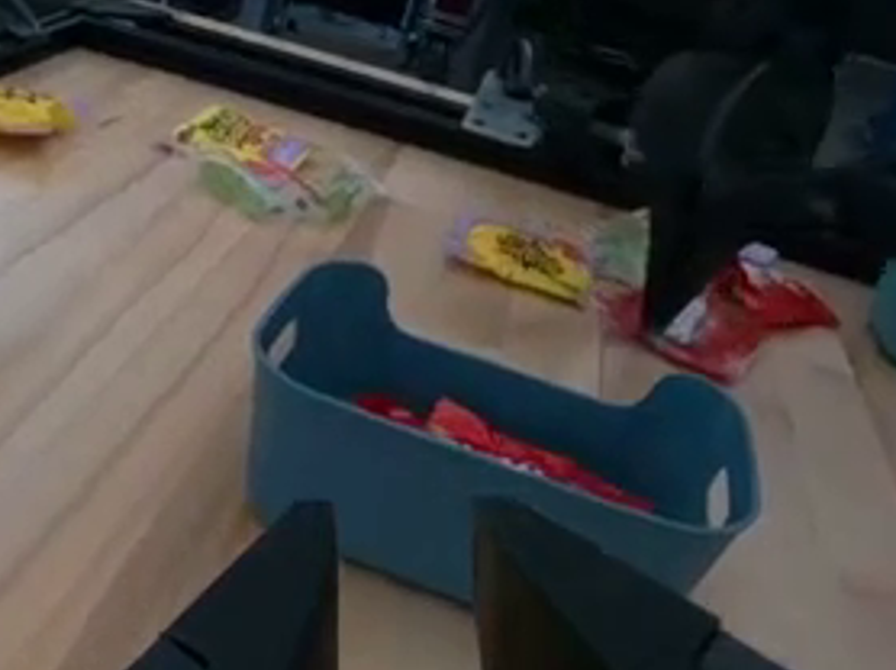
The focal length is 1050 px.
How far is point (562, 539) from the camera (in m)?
0.093
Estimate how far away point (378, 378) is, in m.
0.398
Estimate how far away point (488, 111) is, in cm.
75.6
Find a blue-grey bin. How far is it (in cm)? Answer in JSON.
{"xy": [346, 459], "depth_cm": 30.9}
